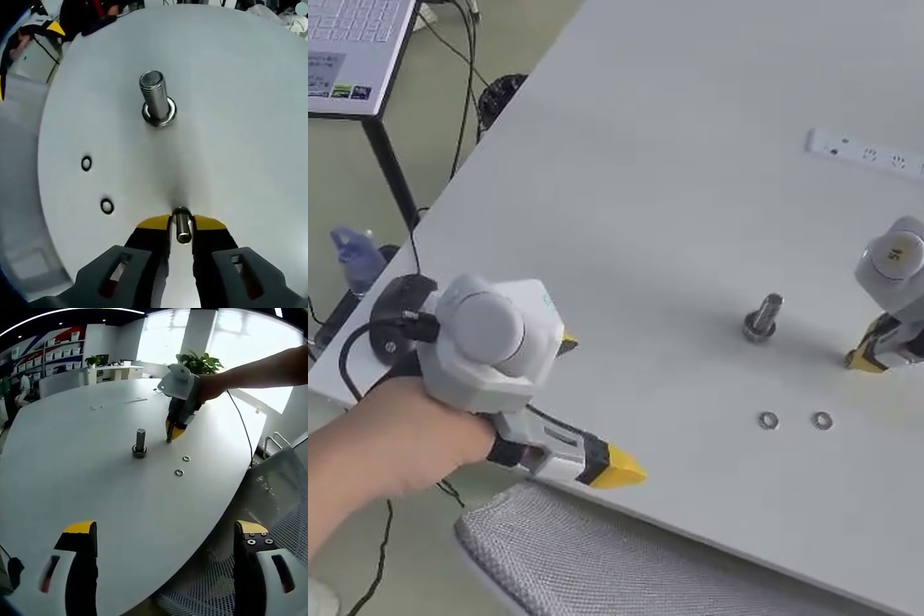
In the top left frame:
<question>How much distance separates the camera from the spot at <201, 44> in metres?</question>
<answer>0.166 m</answer>
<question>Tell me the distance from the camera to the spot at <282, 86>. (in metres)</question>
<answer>0.129 m</answer>
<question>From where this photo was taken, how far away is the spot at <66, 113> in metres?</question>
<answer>0.182 m</answer>
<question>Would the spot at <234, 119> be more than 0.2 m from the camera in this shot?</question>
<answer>Nope</answer>
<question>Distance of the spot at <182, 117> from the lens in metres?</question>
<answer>0.146 m</answer>
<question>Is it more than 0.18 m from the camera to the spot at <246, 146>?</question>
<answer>Nope</answer>
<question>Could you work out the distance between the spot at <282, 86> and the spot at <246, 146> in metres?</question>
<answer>0.153 m</answer>
